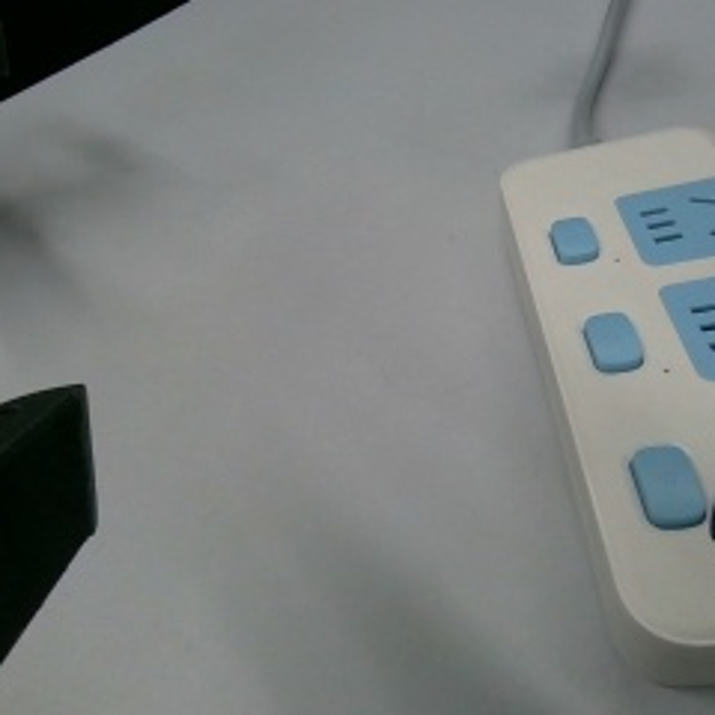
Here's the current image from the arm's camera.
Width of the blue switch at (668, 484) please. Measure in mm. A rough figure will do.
13
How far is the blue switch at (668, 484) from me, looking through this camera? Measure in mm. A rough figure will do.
136
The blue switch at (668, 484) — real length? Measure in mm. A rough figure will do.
18
